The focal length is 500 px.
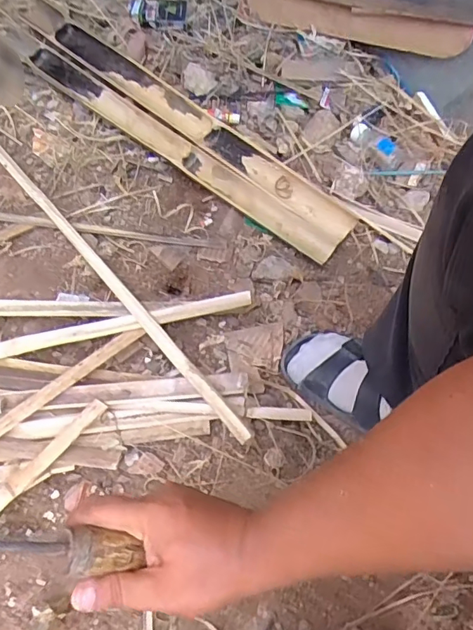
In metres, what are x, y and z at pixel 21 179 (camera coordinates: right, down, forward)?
(-0.359, -0.227, 0.828)

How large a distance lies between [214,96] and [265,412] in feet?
2.010

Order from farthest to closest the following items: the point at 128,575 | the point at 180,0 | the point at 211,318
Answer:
1. the point at 180,0
2. the point at 211,318
3. the point at 128,575

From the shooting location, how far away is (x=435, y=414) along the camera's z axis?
0.874 ft

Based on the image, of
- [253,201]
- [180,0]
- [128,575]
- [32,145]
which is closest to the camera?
[128,575]

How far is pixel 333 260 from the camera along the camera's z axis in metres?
0.775

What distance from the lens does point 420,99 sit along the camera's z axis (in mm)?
875

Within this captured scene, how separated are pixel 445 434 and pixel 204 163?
0.666 m

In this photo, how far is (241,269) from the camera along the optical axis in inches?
29.83

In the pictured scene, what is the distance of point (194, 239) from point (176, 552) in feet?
1.736

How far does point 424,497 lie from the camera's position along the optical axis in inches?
10.24

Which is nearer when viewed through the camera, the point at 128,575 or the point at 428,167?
the point at 128,575

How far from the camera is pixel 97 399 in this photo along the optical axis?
2.002 ft

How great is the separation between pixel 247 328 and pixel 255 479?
8.11 inches

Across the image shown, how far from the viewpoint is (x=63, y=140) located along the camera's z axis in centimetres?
88.4

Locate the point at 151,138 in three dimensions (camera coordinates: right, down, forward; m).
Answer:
(-0.144, -0.298, 0.838)

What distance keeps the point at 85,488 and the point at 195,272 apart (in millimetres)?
342

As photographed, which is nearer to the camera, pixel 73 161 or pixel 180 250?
pixel 180 250

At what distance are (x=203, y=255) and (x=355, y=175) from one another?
285 mm

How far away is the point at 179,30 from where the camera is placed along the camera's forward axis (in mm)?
968

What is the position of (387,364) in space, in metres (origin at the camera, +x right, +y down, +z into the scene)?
(0.157, 0.052, 0.514)

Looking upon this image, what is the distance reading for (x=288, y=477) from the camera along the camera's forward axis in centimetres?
59.5
